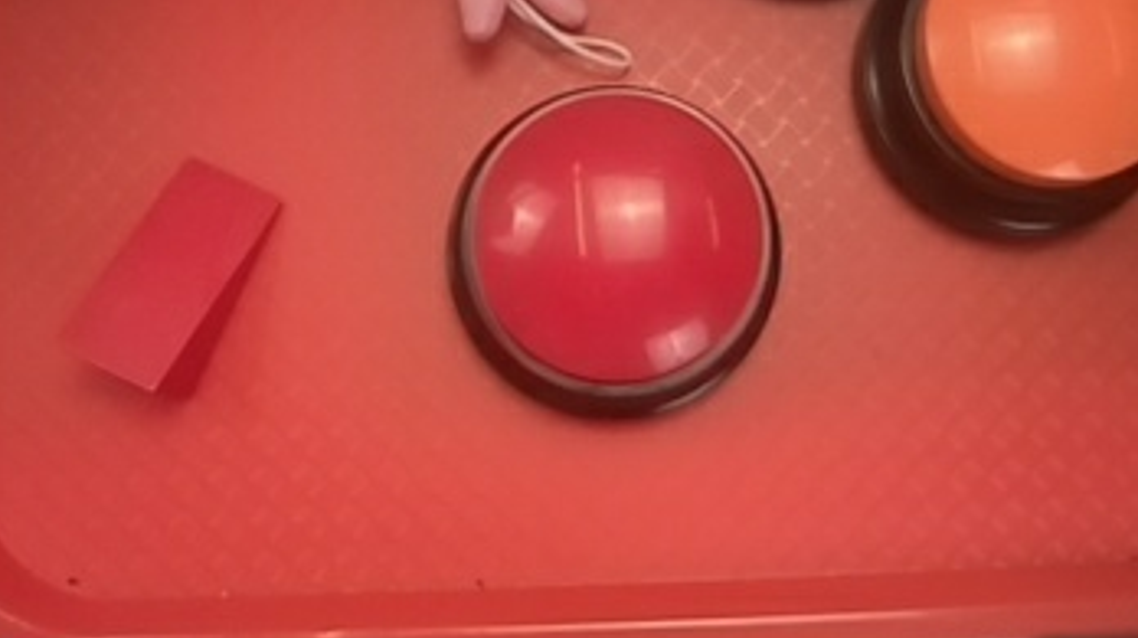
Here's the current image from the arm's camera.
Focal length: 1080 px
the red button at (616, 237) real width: 8.4 centimeters.
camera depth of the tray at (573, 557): 29.4 centimeters.
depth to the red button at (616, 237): 27.0 centimeters.
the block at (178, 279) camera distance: 28.2 centimeters.
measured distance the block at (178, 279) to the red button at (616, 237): 11.6 centimeters.
